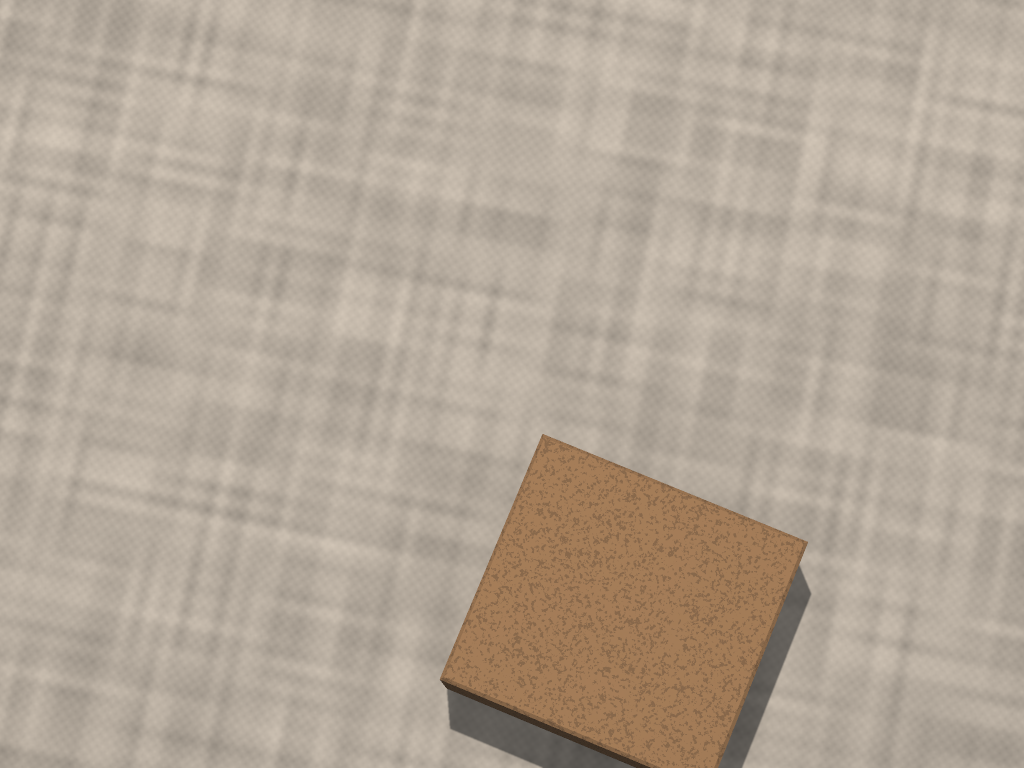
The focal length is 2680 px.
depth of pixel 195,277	62.6 cm
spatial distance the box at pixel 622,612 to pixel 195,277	13.2 cm
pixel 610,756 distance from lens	60.0 cm
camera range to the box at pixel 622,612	57.7 cm
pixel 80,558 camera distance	61.5 cm
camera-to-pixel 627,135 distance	62.9 cm
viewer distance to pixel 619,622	57.7 cm
